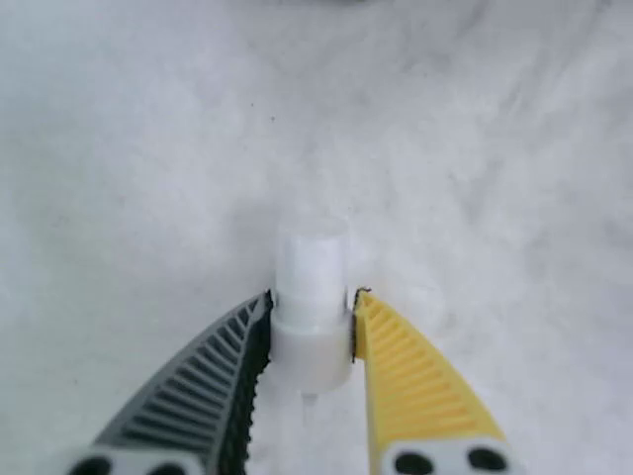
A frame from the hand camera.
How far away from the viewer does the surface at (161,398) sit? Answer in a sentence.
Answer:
In camera coordinates, the surface at (161,398) has a depth of 9 cm.
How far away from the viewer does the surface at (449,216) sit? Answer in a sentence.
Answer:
In camera coordinates, the surface at (449,216) has a depth of 14 cm.
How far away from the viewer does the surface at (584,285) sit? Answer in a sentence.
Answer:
In camera coordinates, the surface at (584,285) has a depth of 14 cm.
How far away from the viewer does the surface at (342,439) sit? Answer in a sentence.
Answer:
In camera coordinates, the surface at (342,439) has a depth of 15 cm.
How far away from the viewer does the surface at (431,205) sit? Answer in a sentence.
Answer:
In camera coordinates, the surface at (431,205) has a depth of 14 cm.
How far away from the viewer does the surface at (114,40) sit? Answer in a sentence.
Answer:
In camera coordinates, the surface at (114,40) has a depth of 15 cm.
